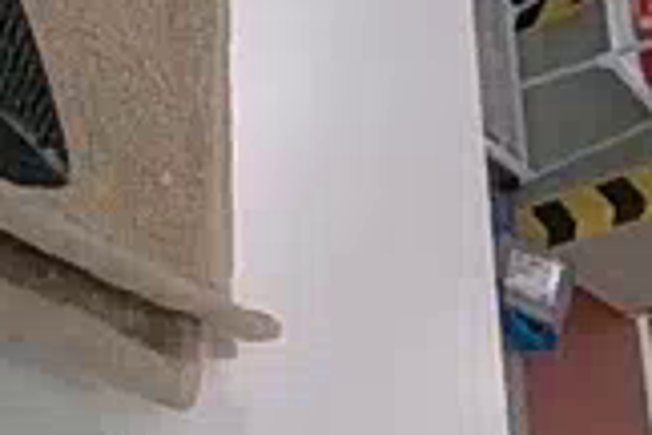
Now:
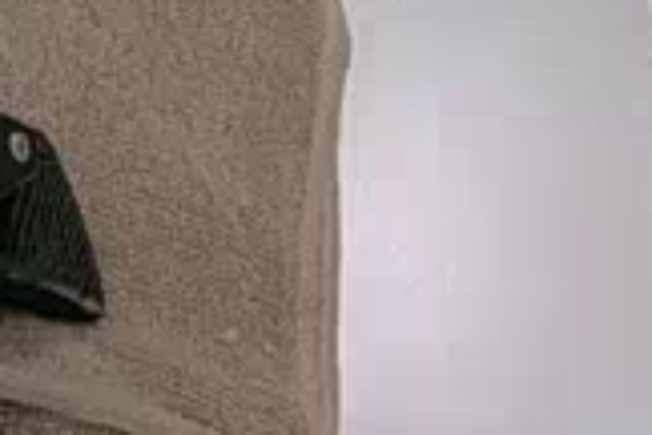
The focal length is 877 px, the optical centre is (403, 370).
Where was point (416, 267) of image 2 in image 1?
[282, 79]
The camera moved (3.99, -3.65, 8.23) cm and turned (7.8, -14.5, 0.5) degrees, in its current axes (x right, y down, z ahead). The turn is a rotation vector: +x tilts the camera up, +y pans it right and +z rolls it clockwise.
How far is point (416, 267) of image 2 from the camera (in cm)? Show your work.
Match in image 1: (282, 79)
Lens distortion: small
Corrected for the turn = (282, 79) rotated by (-7.8, 14.5, -0.5) degrees = (504, 208)
Disparity in x = 504 − 416 = 88 px
Pixels from centre = 504 − 403 = 101 px
Depth = (focal length × move right − pixels from centre × move ahead) / disparity = (877 × 3.99 − 101 × 8.23) / 88 = (3499.23 − 831.23) / 88 = 2668 / 88 = 30.3 cm
